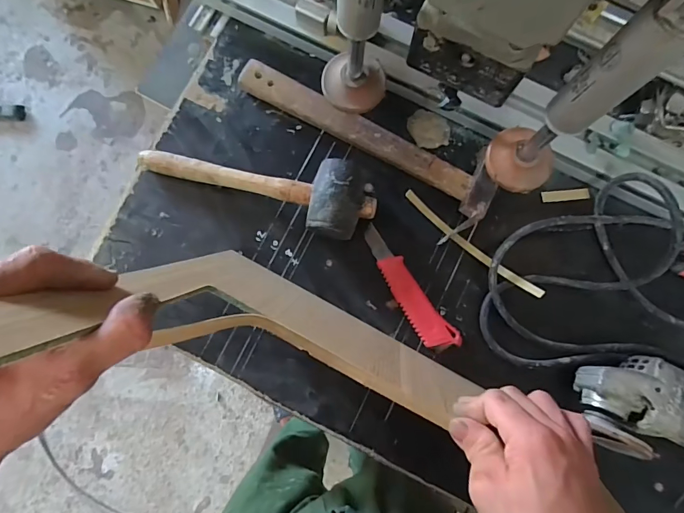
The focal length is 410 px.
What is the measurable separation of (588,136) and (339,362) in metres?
0.390

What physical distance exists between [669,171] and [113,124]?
1.495m

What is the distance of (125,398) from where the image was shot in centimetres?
128.3

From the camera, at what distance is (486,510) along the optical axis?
0.286m

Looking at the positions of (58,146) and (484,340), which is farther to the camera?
(58,146)

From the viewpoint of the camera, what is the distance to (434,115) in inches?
20.41

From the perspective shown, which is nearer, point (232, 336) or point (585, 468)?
point (585, 468)

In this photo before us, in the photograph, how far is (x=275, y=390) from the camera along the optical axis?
18.69 inches

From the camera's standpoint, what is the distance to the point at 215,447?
1.269 meters

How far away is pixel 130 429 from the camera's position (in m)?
1.275

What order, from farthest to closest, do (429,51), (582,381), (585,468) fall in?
(582,381), (429,51), (585,468)

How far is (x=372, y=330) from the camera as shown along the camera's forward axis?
46.9 centimetres

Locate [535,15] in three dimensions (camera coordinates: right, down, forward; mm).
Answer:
(84, -104, 180)

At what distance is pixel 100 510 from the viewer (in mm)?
1247

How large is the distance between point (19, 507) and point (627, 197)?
5.614ft

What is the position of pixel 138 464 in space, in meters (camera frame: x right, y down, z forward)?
(-0.620, 0.635, 1.266)

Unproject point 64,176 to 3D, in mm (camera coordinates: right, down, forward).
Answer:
(-921, -267, 1378)

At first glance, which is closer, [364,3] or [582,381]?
[364,3]

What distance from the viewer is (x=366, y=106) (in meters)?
0.452

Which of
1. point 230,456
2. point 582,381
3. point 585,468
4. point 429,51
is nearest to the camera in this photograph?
point 585,468

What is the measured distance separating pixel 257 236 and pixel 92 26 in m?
1.456

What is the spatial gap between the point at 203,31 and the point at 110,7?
4.111ft

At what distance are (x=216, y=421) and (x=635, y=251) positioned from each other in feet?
3.923
